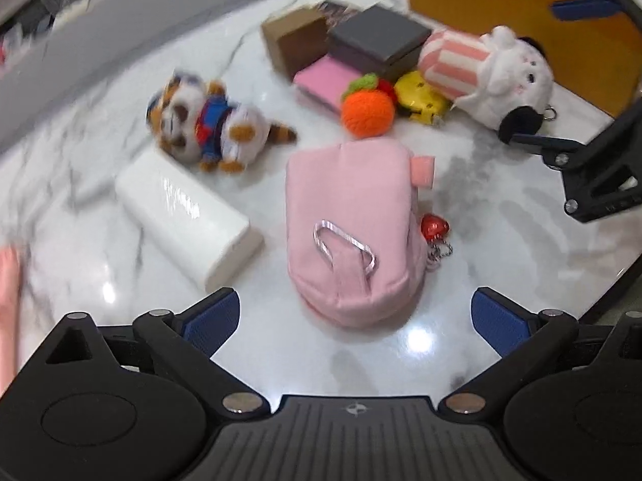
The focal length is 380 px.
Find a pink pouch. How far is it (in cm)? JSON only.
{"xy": [351, 228], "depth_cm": 24.0}
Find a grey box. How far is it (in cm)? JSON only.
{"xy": [380, 42], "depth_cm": 32.6}
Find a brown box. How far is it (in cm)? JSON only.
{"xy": [299, 36], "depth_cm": 35.3}
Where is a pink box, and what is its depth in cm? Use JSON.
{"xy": [326, 82], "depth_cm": 34.7}
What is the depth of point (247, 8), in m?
0.51
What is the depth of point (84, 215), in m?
0.33
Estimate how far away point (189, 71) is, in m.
0.44
